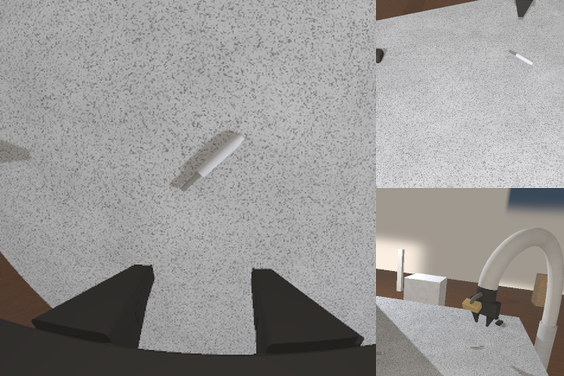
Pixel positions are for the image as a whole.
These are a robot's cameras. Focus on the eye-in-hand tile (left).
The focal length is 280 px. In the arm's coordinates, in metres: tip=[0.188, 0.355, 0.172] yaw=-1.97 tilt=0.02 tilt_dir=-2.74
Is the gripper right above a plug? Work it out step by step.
Plug: at (215, 159)
Where the gripper would land: (211, 178)
Gap right in the image ≈ 0.003 m
Gap up in the image ≈ 0.016 m
Image right, in the arm's axes = (cos(yaw), sin(yaw)) = (cos(-1.97), sin(-1.97)) = (-0.389, -0.921)
Image up, in the arm's axes = (-sin(yaw), cos(yaw)) = (0.921, -0.389)
Move = gap right × image right + gap up × image up = 0.003 × (-0.389, -0.921) + 0.016 × (0.921, -0.389) = (0.014, -0.009) m
Goal = tip + move = (0.188, 0.355) + (0.014, -0.009) = (0.202, 0.346) m
Length of the move = √(0.014² + (-0.009)²) = 0.017 m
Lined up (within 0.02 m)? 0.017 < 0.02, so yes
